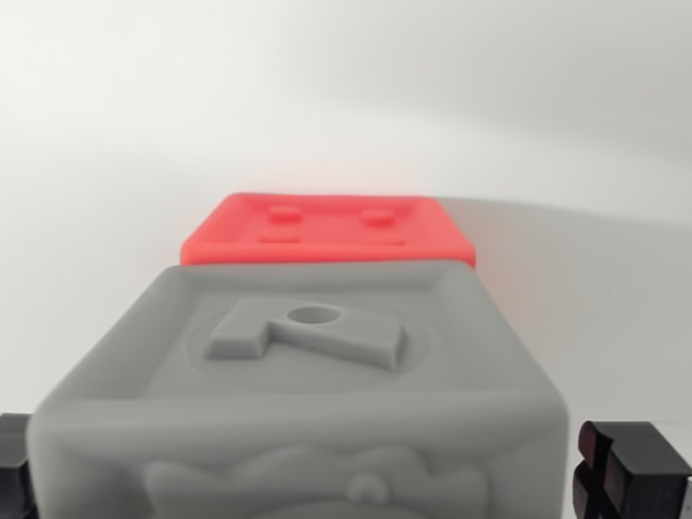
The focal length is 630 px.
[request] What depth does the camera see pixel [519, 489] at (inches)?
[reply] 3 inches.
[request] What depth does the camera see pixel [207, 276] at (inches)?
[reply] 4 inches.
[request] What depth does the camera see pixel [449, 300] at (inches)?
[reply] 4 inches.
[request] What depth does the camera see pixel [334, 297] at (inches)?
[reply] 4 inches.
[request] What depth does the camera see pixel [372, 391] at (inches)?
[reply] 3 inches.
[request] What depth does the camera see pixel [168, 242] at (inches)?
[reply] 6 inches.
